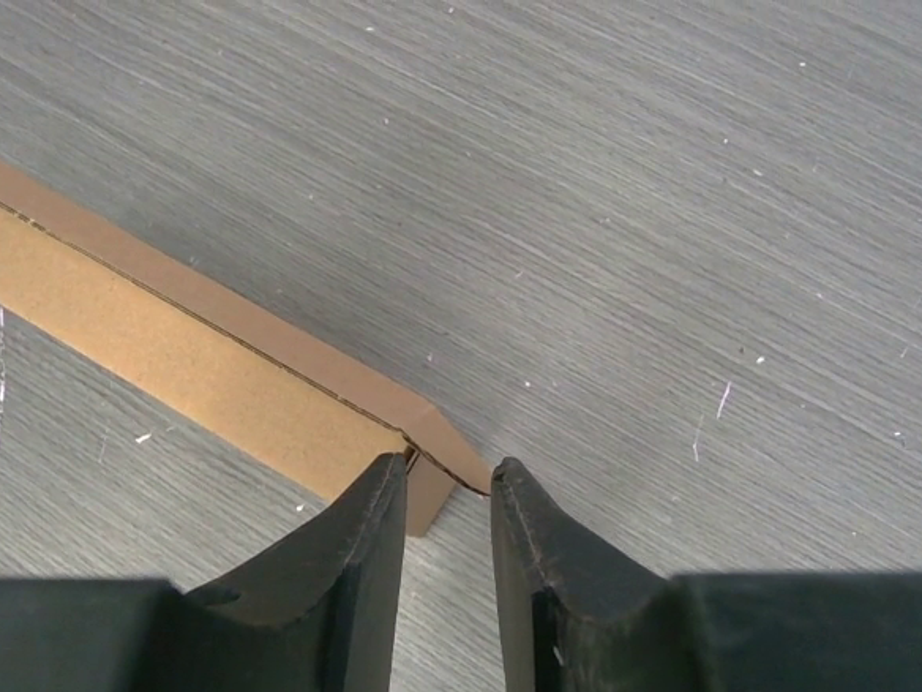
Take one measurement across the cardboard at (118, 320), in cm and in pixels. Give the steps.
Actual size ≈ 3.1 cm
Edges: (96, 361), (157, 252)
Apparent size = √((157 − 96)² + (361 − 252)²) = 125 px
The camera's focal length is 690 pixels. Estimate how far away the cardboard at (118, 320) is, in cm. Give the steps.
Depth = focal length × actual size ÷ apparent size = 690 × 3.1 ÷ 125 = 17.1 cm
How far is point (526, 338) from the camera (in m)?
0.307
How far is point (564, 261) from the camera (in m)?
0.314
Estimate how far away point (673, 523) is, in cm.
28.7
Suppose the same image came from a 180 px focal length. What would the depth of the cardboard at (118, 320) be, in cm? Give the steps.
Depth = focal length × actual size ÷ apparent size = 180 × 3.1 ÷ 125 = 4.5 cm
